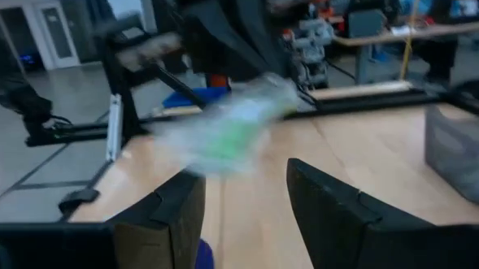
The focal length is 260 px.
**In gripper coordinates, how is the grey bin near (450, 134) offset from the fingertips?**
Right: 28.5cm / down: 7.4cm / forward: 21.3cm

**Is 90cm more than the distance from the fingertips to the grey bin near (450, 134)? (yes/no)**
Yes

